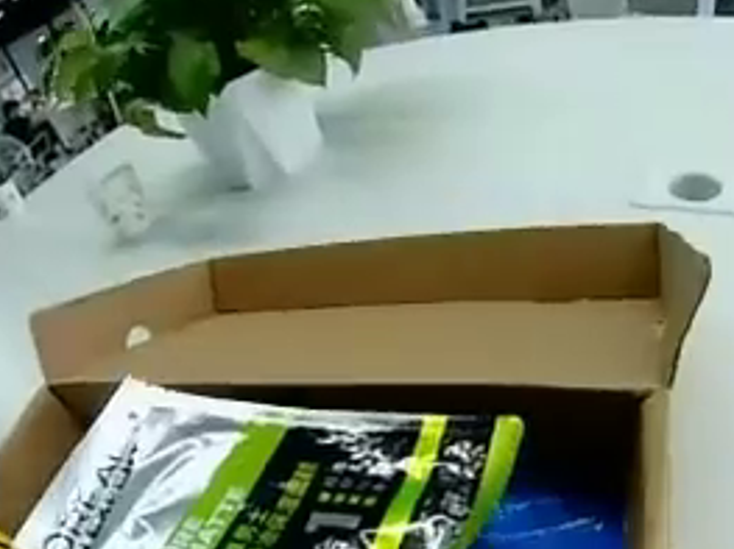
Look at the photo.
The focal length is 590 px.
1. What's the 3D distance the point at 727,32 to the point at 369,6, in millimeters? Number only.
507
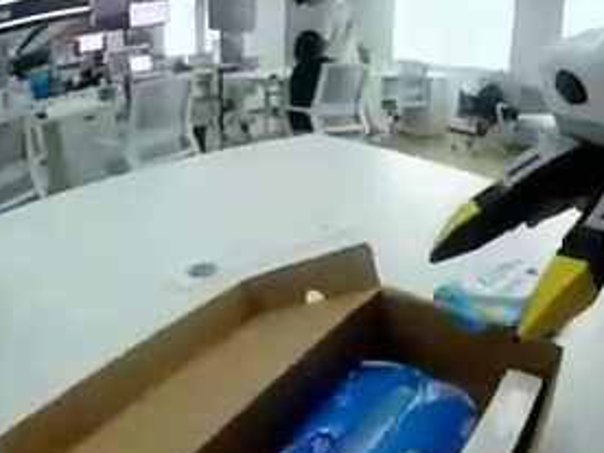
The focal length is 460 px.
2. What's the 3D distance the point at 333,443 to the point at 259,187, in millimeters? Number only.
693
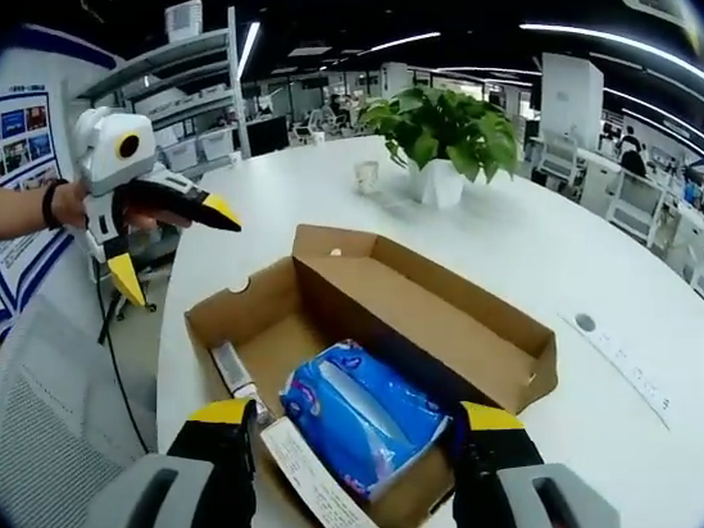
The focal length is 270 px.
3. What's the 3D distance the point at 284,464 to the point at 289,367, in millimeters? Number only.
145
